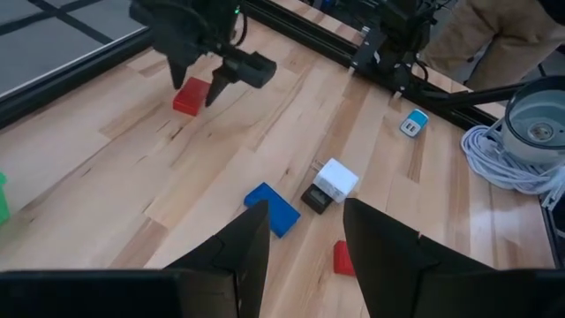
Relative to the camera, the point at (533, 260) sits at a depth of 42.6 centimetres.
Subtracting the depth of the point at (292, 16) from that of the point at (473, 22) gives 50.2 centimetres.
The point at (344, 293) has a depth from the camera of 31.7 centimetres.
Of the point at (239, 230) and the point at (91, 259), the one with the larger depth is the point at (91, 259).
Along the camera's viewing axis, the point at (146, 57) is 45.4 centimetres out.
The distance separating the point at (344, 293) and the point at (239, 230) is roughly 28.4 centimetres.
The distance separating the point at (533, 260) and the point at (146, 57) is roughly 67.4 centimetres.
